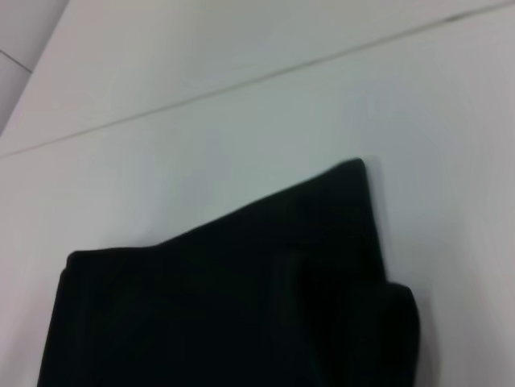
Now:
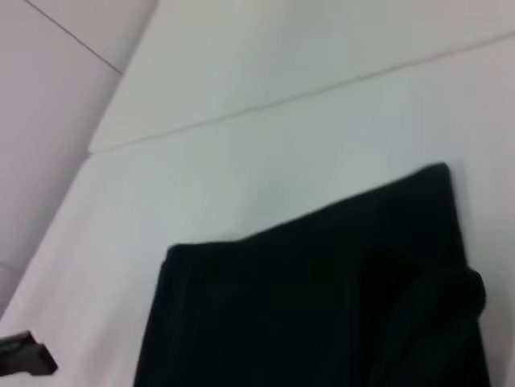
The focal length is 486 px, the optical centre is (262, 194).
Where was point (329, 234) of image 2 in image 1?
[247, 238]
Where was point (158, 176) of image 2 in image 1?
[69, 182]
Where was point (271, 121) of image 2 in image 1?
[187, 119]
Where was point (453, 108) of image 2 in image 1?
[368, 102]
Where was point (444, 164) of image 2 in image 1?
[360, 159]
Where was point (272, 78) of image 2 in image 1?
[188, 74]
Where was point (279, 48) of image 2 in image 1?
[195, 42]
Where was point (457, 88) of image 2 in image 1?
[371, 81]
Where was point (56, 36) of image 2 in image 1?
out of view
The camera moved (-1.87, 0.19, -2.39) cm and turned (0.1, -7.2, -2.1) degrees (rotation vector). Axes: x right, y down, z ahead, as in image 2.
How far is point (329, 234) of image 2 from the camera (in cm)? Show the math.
In image 1: (247, 238)
Lens distortion: small
With the camera's turn undone = (247, 238) rotated by (-0.1, 7.2, 2.1) degrees = (307, 240)
Disparity in x = 307 − 329 = -22 px
Pixels from centre = 307 − 262 = 45 px
Depth = (focal length × move right − pixels from centre × move ahead) / disparity = (486 × (-1.87) − 45 × (-2.39)) / (-22) = (-908.82 − (-107.55)) / (-22) = -801.27 / (-22) = 36.4 cm
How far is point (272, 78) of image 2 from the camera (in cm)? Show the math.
In image 1: (188, 74)
Lens distortion: small
With the camera's turn undone = (188, 74) rotated by (-0.1, 7.2, 2.1) degrees = (254, 75)
Disparity in x = 254 − 272 = -18 px
Pixels from centre = 254 − 262 = -8 px
Depth = (focal length × move right − pixels from centre × move ahead) / disparity = (486 × (-1.87) − (-8) × (-2.39)) / (-18) = (-908.82 − 19.12) / (-18) = -927.94 / (-18) = 51.6 cm
